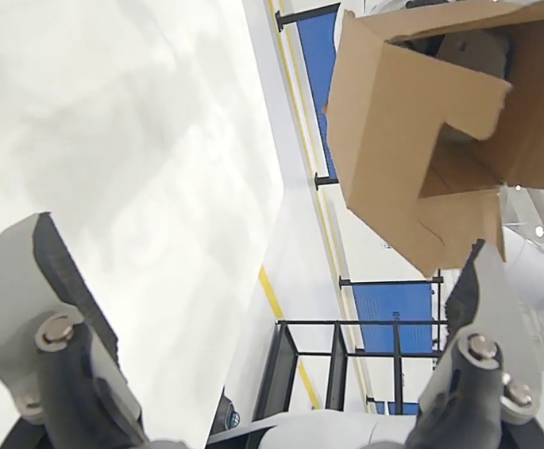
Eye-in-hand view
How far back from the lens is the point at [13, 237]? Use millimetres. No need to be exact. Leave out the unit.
91
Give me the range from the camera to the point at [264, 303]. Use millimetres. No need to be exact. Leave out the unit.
2246
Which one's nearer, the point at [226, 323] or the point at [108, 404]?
point at [108, 404]
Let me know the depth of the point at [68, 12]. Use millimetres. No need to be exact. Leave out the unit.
265
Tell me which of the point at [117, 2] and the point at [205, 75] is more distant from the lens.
point at [205, 75]
